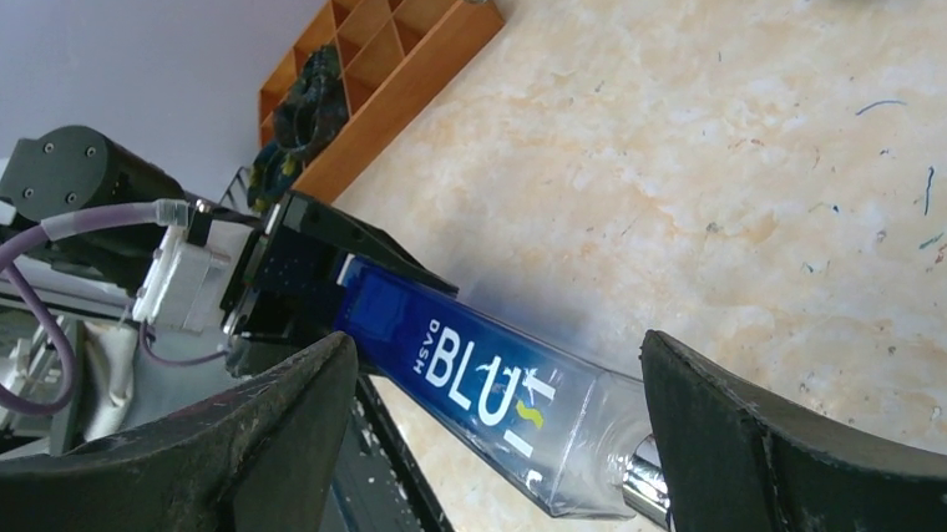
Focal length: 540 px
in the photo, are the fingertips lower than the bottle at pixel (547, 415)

no

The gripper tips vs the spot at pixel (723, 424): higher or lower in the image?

higher

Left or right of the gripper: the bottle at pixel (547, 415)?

right

